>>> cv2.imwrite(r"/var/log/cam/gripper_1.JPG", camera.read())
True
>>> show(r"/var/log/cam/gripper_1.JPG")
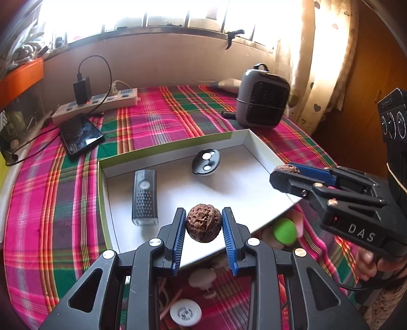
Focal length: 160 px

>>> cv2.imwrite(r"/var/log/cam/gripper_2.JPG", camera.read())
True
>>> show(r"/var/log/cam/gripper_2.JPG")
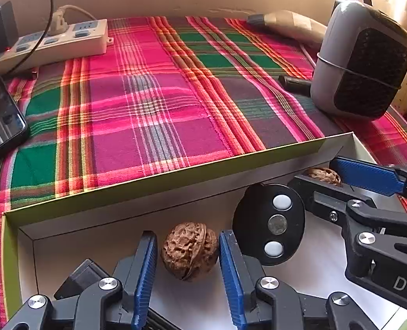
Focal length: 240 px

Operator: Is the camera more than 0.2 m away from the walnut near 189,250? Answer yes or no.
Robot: No
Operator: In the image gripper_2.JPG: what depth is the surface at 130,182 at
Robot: 0.111 m
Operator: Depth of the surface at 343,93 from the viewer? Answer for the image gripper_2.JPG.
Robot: 0.211 m
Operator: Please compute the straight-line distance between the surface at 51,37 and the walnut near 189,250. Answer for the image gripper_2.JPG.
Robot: 0.311 m
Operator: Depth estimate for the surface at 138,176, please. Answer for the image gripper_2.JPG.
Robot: 0.156 m
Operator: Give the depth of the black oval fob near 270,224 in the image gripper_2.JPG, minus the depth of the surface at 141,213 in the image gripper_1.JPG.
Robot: -0.020 m
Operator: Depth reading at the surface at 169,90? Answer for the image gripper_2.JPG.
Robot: 0.216 m
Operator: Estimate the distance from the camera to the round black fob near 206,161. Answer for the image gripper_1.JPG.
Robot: 0.212 m
